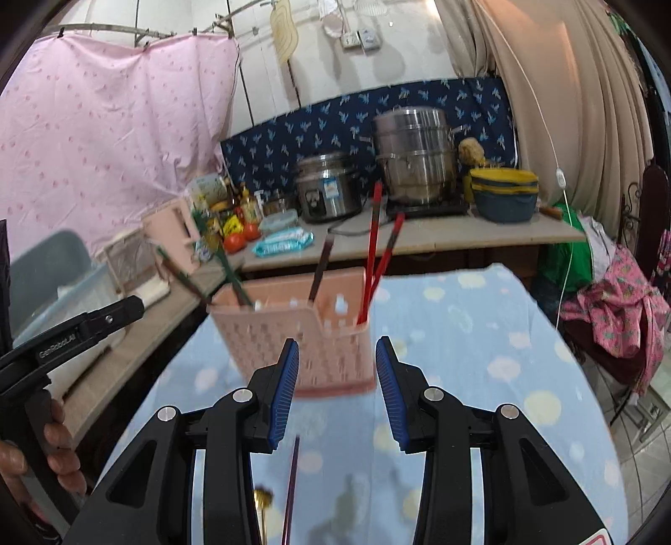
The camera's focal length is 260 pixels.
Prompt: i need the depth for point (382, 298)
Response: 49.5 cm

Prompt: If I'm looking through this camera, how far away is the loose dark chopstick seen at (291, 491)?
Response: 20.3 cm

Prompt: Looking at this photo, what's the depth of point (407, 105)?
Response: 91.0 cm

